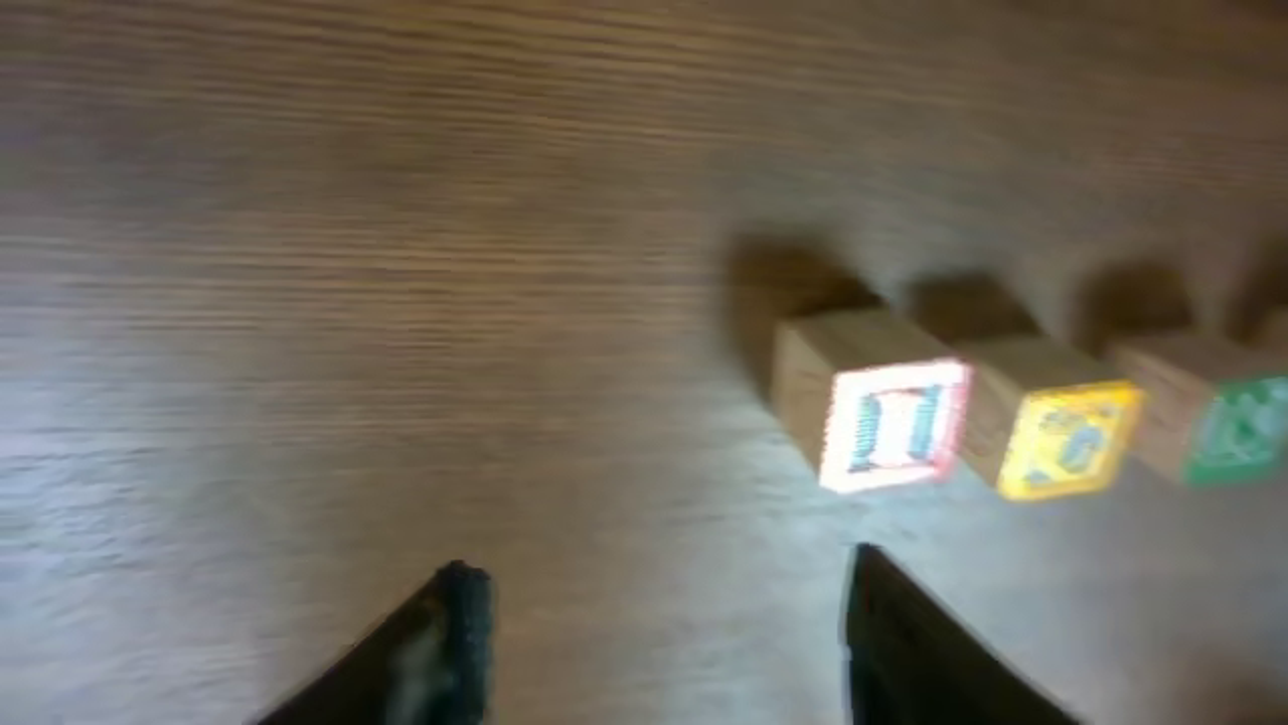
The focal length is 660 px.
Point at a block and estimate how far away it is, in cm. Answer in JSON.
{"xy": [870, 379], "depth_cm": 13.7}
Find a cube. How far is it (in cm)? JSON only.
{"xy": [1214, 425], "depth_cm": 16.3}
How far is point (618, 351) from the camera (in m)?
0.154
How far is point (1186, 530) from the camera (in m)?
0.229
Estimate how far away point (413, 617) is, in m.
0.072
